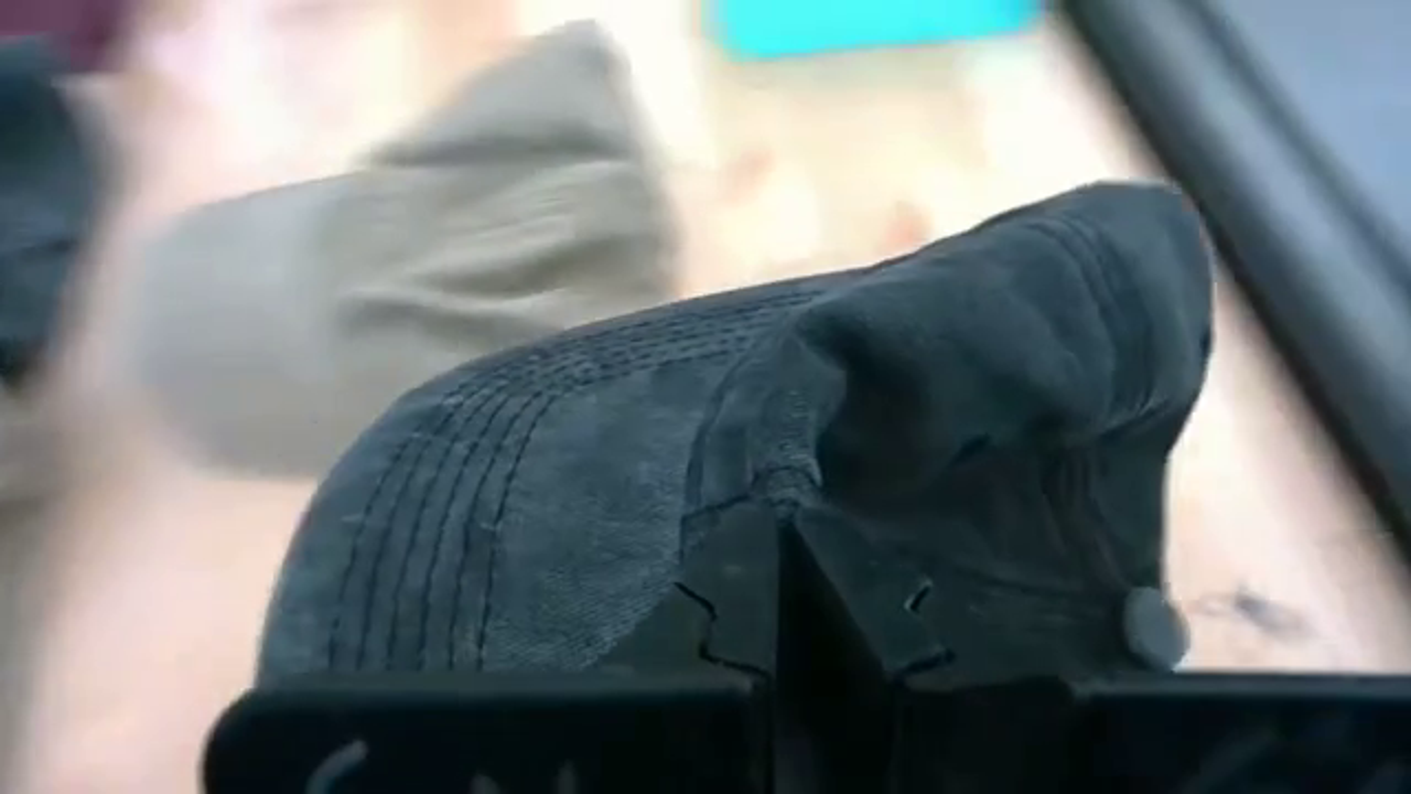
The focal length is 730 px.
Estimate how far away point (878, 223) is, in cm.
32.5
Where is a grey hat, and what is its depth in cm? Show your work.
Pixel: (336, 285)
Edges: (152, 395), (641, 150)
Size in pixels = √((641 - 152)² + (395 - 150)²) = 547 px
True size ≈ 19.7 cm
Depth = focal length × true size / size in pixels = 730 × 19.7 / 547 = 26.3 cm
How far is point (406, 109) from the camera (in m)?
0.37
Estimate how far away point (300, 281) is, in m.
0.26
